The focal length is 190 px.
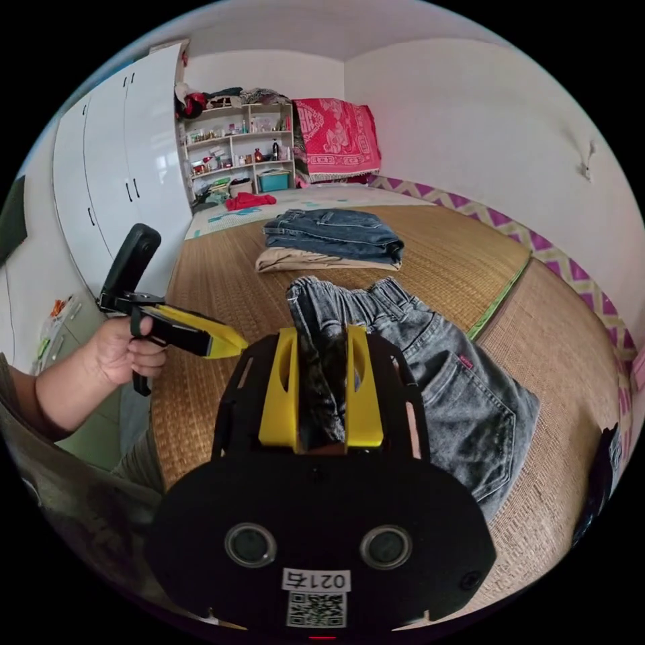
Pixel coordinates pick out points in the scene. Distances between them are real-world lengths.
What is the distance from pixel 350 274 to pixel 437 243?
472 mm

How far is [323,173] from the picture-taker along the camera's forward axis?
1490 millimetres

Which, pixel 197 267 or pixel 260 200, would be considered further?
pixel 260 200

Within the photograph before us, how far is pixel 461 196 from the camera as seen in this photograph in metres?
1.090

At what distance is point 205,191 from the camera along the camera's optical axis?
1.327 m

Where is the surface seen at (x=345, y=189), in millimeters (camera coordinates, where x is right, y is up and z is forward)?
(167, 1271, 1480)

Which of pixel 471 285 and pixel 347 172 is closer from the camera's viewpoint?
pixel 471 285

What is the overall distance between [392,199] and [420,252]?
1.005 meters

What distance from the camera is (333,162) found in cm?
144.7

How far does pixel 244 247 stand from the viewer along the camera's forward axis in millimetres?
540

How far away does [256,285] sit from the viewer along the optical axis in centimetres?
38.8

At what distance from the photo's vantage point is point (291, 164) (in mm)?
1543

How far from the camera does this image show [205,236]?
674 mm

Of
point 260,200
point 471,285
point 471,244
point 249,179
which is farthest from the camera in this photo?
point 249,179

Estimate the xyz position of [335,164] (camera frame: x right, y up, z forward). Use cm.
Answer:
(8.7, 159.7, 146.5)

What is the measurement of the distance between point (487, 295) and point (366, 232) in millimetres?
361

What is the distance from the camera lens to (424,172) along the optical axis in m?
1.247

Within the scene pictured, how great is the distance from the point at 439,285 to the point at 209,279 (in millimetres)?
562

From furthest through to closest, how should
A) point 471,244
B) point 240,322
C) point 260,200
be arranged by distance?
point 260,200 → point 471,244 → point 240,322

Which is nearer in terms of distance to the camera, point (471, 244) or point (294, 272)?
point (294, 272)

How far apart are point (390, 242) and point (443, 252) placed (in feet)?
1.011

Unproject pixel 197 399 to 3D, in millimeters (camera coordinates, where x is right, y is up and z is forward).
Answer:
(-171, -93, 213)

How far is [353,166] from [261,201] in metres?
1.146
